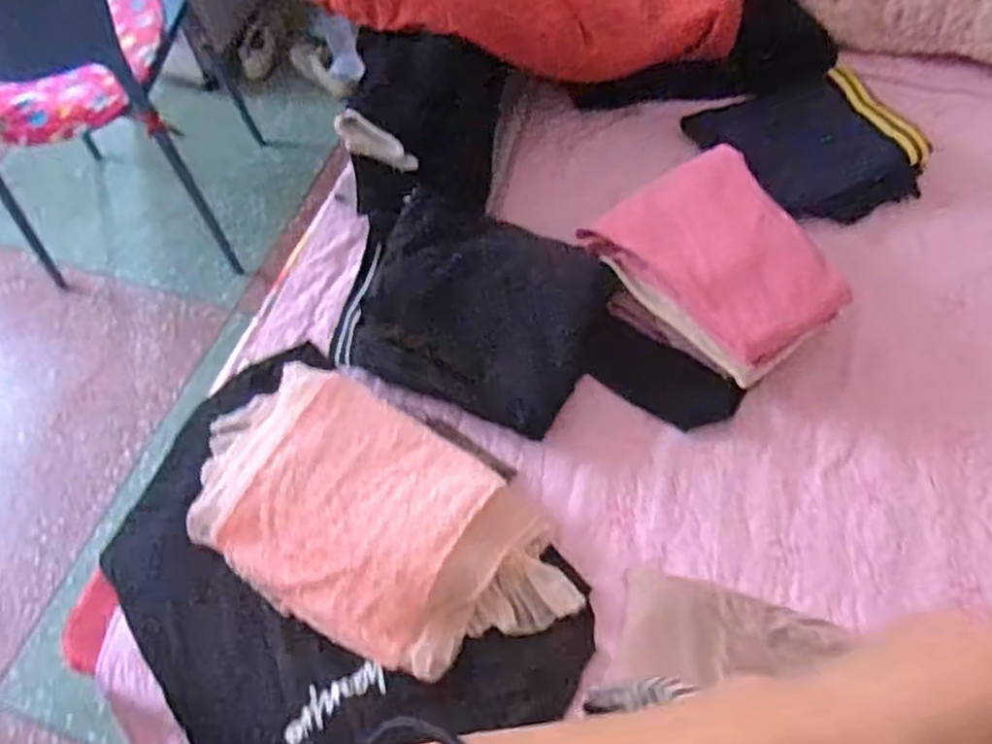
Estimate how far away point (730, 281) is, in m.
0.917
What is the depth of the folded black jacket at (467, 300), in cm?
100.9
